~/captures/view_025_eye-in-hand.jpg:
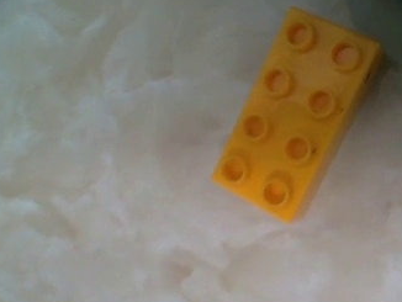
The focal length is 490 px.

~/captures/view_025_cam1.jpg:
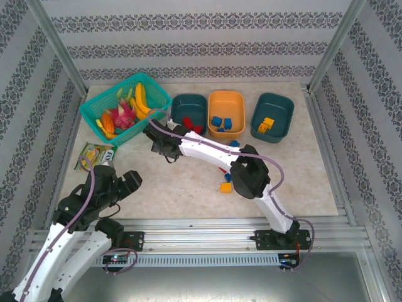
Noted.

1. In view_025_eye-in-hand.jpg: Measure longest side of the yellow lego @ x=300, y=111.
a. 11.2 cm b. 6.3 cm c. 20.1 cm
b.
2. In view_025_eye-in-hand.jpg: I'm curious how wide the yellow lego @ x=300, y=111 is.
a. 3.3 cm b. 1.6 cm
a.
